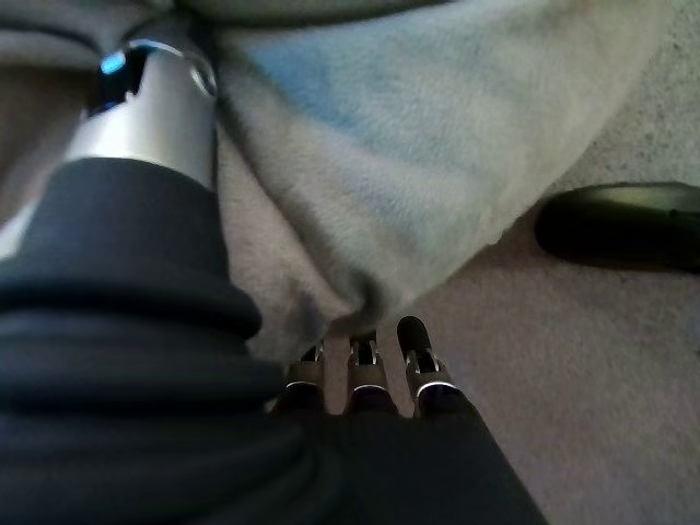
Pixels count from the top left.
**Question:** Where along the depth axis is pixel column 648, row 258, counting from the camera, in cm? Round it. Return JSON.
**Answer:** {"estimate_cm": 28}

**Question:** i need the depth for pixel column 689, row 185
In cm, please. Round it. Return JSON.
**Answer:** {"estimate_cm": 26}

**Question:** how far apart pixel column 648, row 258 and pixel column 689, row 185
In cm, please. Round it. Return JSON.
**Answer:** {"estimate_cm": 6}

